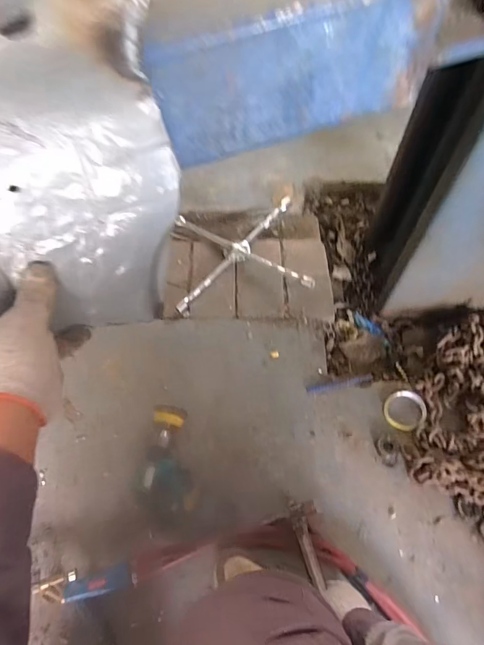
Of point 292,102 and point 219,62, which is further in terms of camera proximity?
point 292,102

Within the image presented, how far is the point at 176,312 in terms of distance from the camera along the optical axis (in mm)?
913

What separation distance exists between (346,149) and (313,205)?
0.256 meters

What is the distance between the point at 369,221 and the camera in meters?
1.150

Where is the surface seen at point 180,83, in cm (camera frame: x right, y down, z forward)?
(-4.5, -17.1, 29.1)

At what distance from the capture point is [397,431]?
2.567 feet

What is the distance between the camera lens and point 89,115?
0.291 metres

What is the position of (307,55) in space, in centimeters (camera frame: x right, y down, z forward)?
(4.9, -19.8, 30.7)

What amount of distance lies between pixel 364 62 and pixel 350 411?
63.3 cm

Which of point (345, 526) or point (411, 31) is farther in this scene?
point (345, 526)

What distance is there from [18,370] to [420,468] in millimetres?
724

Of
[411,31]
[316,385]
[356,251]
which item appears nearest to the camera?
[411,31]

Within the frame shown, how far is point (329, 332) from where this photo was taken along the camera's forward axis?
36.99 inches

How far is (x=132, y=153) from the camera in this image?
1.024 feet

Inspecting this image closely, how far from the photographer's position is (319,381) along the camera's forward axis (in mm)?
842

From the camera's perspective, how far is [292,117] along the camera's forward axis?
1.133 ft

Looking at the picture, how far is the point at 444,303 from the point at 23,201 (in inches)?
32.28

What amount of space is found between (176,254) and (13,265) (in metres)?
0.677

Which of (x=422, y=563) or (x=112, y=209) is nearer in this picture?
(x=112, y=209)

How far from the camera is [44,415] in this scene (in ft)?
1.023

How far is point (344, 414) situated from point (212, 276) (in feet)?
1.473

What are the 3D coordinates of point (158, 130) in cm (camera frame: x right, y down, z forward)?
(-6.3, -14.4, 30.4)

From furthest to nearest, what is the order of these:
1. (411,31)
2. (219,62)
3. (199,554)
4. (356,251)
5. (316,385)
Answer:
1. (356,251)
2. (316,385)
3. (199,554)
4. (411,31)
5. (219,62)
